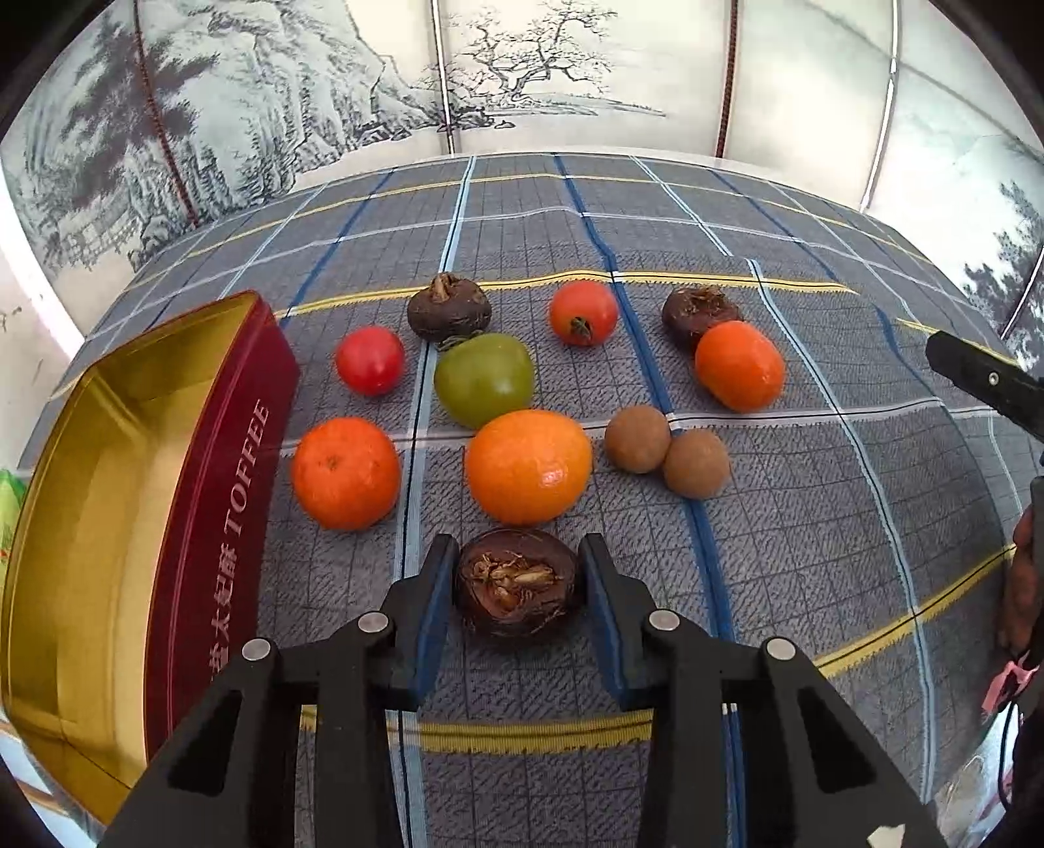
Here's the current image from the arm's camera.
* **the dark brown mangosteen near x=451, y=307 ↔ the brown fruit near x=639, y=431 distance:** 0.103 m
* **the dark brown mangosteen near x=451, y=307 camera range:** 0.176 m
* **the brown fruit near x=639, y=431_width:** 0.023 m
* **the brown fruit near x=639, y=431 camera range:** 0.134 m
